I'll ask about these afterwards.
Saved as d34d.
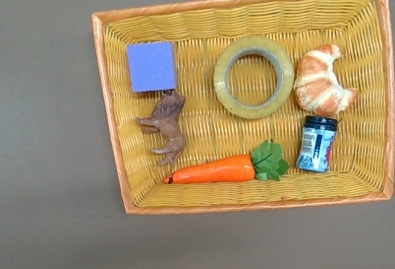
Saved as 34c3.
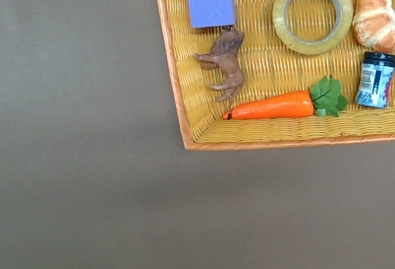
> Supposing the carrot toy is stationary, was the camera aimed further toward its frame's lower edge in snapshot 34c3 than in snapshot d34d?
yes
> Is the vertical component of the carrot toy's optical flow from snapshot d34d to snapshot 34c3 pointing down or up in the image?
up
